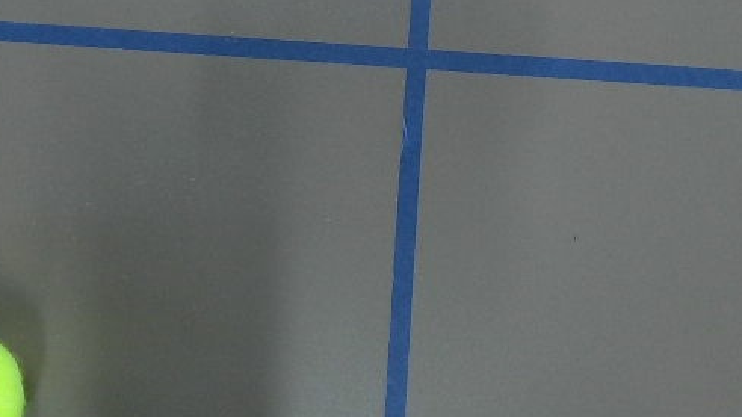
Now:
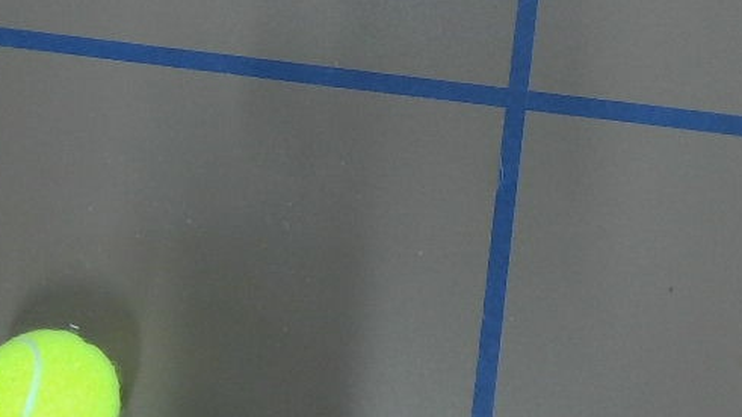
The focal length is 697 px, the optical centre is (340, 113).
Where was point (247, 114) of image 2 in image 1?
[142, 89]
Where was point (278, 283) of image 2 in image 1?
[185, 260]
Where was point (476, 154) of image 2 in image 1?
[379, 117]
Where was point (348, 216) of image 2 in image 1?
[253, 188]
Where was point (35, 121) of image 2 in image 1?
out of view
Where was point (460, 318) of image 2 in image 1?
[371, 281]
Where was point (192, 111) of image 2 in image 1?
[84, 89]
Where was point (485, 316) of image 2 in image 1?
[396, 278]
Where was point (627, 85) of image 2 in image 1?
[525, 39]
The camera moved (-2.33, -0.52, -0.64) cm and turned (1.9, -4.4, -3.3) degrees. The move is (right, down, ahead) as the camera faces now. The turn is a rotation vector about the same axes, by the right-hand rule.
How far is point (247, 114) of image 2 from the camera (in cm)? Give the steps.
In image 1: (142, 89)
Lens distortion: small
Corrected for the turn = (142, 89) rotated by (-1.9, 4.4, 3.3) degrees = (200, 103)
Parallax in x = 200 - 247 = -47 px
Pixels from centre = 200 - 340 = -140 px
Depth = (focal length × move right - pixels from centre × move ahead) / parallax = (697 × (-2.33) - (-140) × (-0.64)) / (-47) = (-1624.01 - 89.6) / (-47) = -1713.61 / (-47) = 36.5 cm
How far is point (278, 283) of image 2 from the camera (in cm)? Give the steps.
In image 1: (185, 260)
Lens distortion: small
Corrected for the turn = (185, 260) rotated by (-1.9, 4.4, 3.3) degrees = (231, 274)
Parallax in x = 231 - 278 = -47 px
Pixels from centre = 231 - 340 = -109 px
Depth = (focal length × move right - pixels from centre × move ahead) / parallax = (697 × (-2.33) - (-109) × (-0.64)) / (-47) = (-1624.01 - 69.76) / (-47) = -1693.77 / (-47) = 36.0 cm
